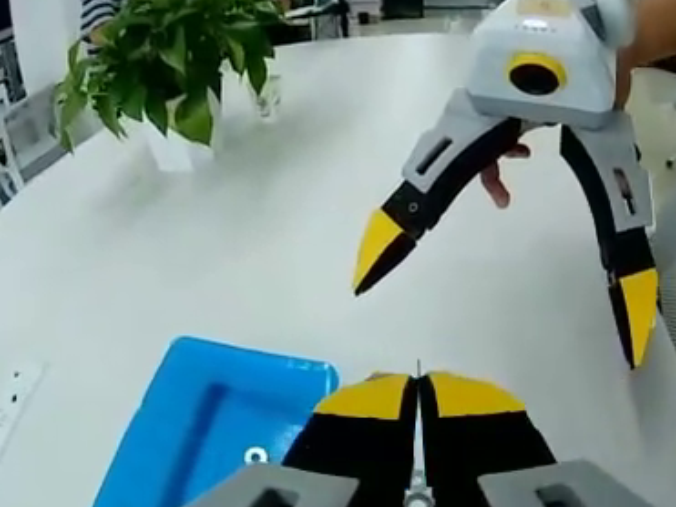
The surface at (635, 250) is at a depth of 5.7 inches.
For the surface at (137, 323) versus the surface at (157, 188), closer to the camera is the surface at (137, 323).
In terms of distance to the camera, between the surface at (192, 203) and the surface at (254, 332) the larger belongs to the surface at (192, 203).
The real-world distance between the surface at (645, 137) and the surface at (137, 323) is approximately 123.8 inches.
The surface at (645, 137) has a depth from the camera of 82.3 inches.
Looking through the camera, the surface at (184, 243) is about 17.4 inches away.
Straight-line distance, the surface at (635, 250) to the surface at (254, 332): 11.2 inches.
